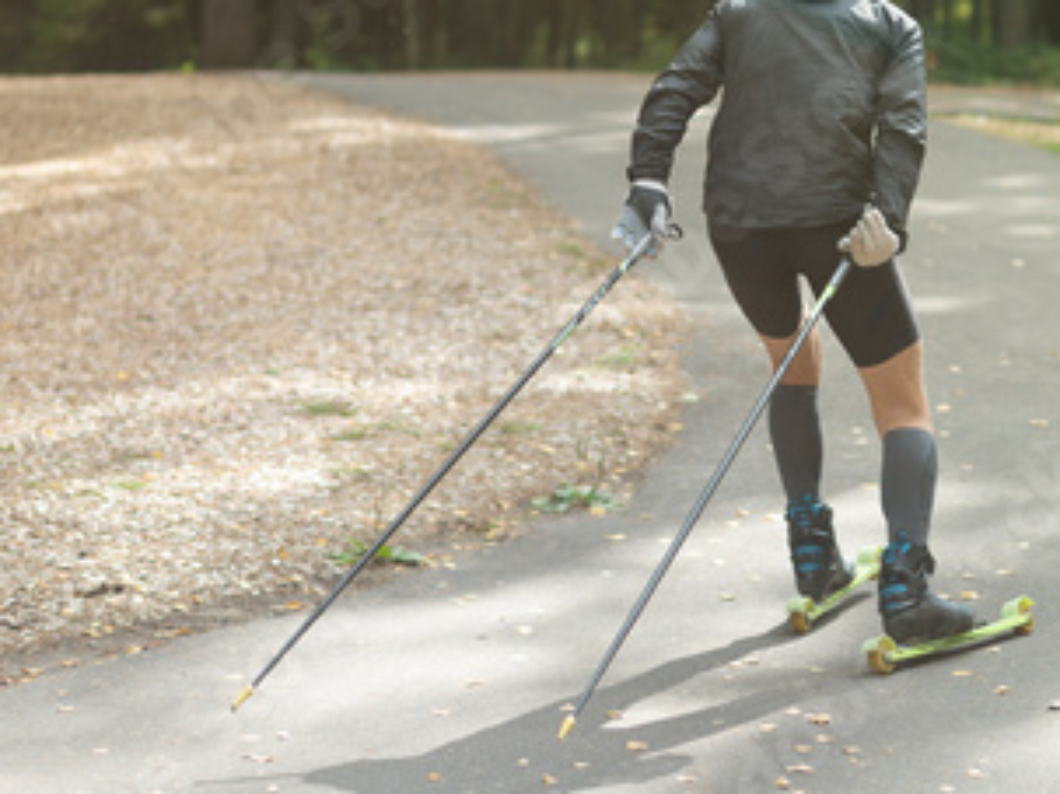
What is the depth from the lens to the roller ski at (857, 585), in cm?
559.8
